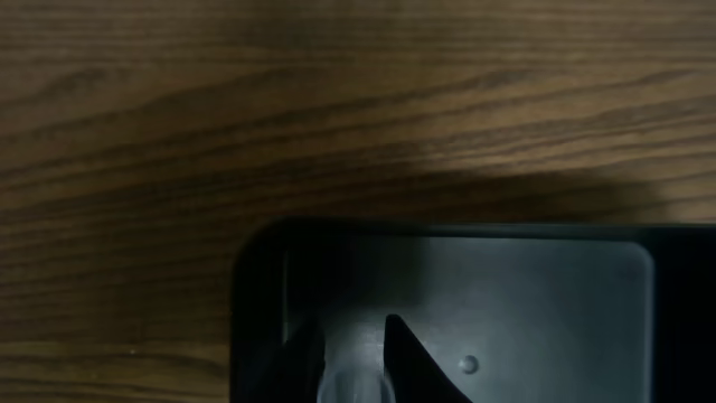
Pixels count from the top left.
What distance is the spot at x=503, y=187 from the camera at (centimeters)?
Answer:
16.4
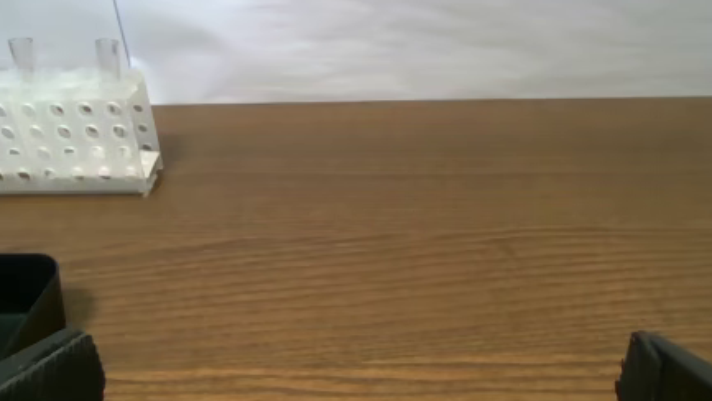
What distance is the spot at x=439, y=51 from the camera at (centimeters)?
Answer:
60.4
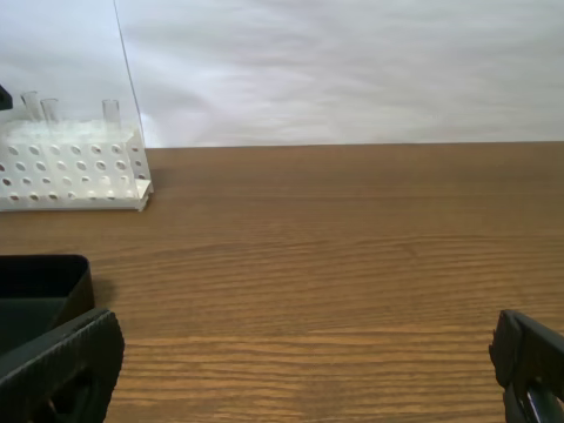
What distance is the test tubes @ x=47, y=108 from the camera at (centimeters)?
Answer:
59.7
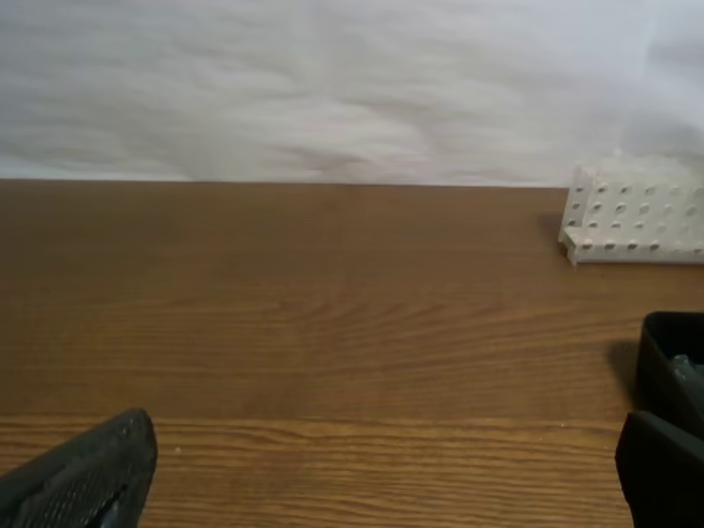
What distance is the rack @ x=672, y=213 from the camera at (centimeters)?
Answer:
42.3
